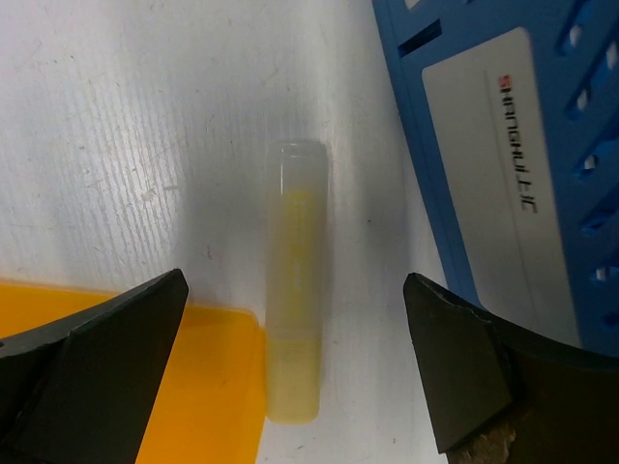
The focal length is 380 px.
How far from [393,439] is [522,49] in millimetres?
183

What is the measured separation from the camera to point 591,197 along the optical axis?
70 millimetres

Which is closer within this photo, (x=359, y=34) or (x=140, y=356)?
(x=140, y=356)

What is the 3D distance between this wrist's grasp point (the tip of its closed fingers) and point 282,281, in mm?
4

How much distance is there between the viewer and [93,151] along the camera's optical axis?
14.1cm

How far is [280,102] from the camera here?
144mm

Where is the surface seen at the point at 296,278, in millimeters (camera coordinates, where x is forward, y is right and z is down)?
(148, -5, 16)

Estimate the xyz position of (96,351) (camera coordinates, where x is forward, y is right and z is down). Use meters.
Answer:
(0.088, -0.050, 0.027)

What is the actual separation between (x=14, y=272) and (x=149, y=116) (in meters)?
0.08

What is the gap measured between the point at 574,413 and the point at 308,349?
108 mm

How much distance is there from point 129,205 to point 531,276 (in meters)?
0.14

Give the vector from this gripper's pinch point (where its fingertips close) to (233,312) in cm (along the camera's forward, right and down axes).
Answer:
(1.3, -2.6, 1.6)

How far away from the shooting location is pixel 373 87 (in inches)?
5.74

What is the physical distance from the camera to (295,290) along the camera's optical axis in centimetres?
14.9

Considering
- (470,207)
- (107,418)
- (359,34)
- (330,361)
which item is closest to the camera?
(107,418)

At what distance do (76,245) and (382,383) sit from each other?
14.8cm

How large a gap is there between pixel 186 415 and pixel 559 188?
0.17 meters

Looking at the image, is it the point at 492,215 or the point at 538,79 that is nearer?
the point at 538,79

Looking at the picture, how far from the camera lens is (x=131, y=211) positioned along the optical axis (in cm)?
14.8

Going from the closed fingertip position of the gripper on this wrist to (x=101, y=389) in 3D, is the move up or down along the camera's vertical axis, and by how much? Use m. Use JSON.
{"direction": "down", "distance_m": 0.020}

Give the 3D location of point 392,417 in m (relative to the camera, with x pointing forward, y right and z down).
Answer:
(0.188, 0.041, 0.089)

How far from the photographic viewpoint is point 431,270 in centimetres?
16.8

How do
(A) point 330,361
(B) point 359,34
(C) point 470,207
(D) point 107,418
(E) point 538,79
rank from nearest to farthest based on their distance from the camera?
(E) point 538,79, (D) point 107,418, (C) point 470,207, (B) point 359,34, (A) point 330,361

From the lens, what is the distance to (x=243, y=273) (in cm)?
16.0

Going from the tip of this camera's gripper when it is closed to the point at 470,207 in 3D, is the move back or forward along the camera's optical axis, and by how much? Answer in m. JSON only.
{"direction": "back", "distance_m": 0.030}

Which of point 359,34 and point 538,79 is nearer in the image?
point 538,79

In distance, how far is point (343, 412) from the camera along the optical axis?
0.18m
